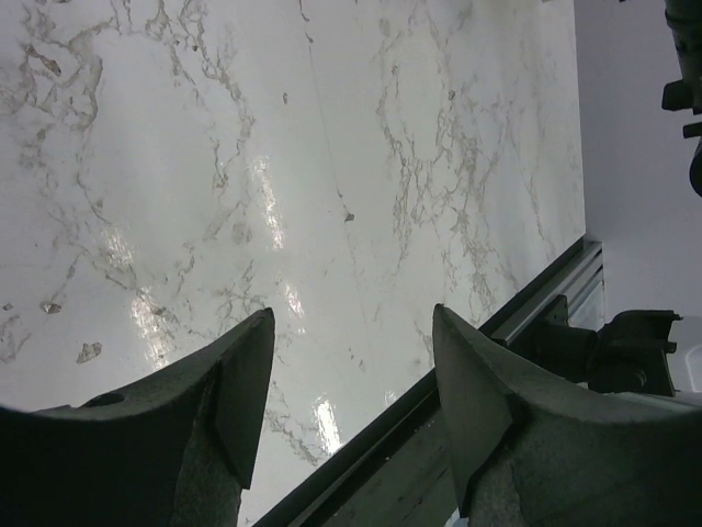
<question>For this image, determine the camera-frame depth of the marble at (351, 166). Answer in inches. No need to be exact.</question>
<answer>I'd say 12 in.</answer>
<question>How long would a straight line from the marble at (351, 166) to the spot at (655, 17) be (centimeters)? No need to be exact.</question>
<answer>approx 57 cm</answer>
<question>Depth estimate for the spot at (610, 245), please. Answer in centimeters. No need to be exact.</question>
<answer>About 73 cm.</answer>
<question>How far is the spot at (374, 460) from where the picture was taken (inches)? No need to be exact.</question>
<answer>13 in.</answer>
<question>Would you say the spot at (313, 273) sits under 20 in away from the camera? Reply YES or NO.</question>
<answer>YES</answer>
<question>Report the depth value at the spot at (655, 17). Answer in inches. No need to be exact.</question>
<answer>Roughly 23 in.</answer>
